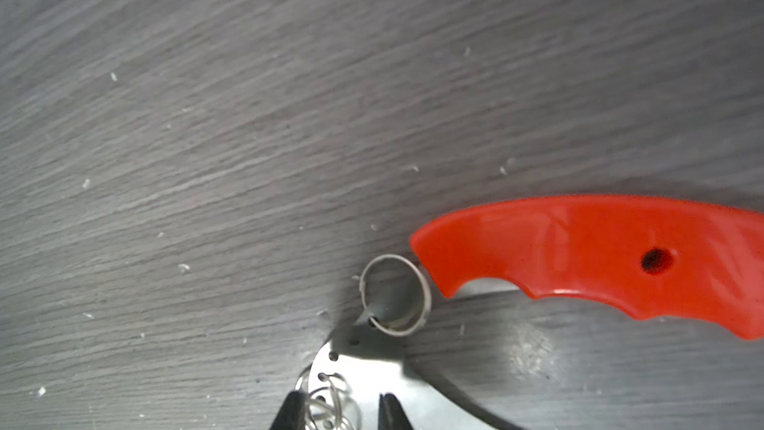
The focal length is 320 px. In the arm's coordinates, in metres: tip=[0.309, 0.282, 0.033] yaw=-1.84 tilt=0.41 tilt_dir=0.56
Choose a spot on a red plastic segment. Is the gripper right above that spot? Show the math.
Red plastic segment: at (724, 265)
Spot straight below the gripper: (359, 381)
Gap right in the picture ≈ 0.087 m
Gap up in the picture ≈ 0.046 m
Picture right, in the arm's axes = (cos(yaw), sin(yaw)) = (cos(-1.84), sin(-1.84)) = (-0.266, -0.964)
Picture up, in the arm's axes = (-sin(yaw), cos(yaw)) = (0.964, -0.266)
Move = gap right · picture right + gap up · picture up = 0.087 · (-0.266, -0.964) + 0.046 · (0.964, -0.266) = (0.021, -0.096) m
New position = tip + move = (0.309, 0.282) + (0.021, -0.096) = (0.330, 0.186) m
Length of the move = √(0.021² + (-0.096)²) = 0.098 m
Lined up (within 0.02 m)? 0.098 ≥ 0.02, so no
